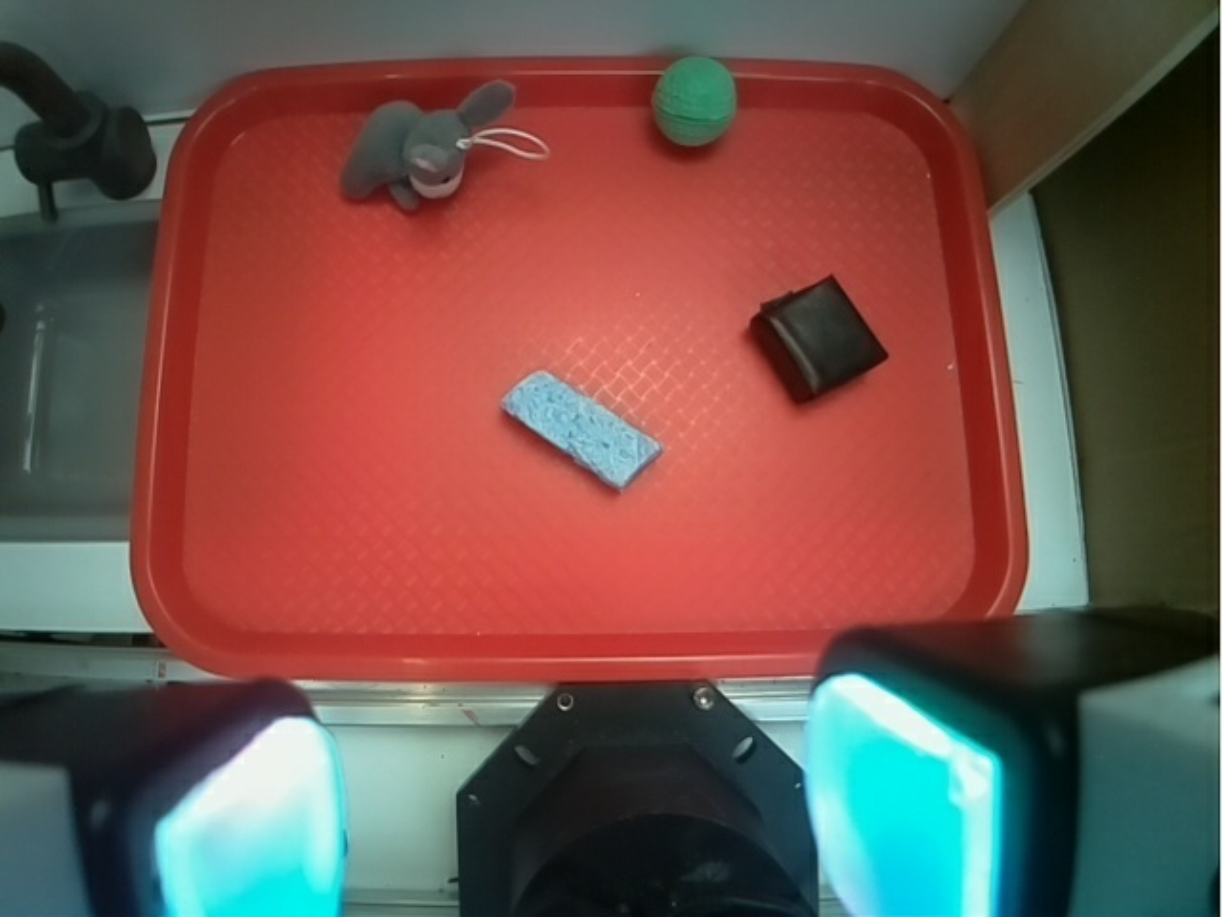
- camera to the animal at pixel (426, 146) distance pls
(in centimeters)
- approximately 28.4 centimeters
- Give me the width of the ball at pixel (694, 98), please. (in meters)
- approximately 0.041 meters
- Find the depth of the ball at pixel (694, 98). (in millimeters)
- approximately 305 millimeters
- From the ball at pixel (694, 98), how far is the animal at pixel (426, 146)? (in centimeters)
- approximately 13.3 centimeters
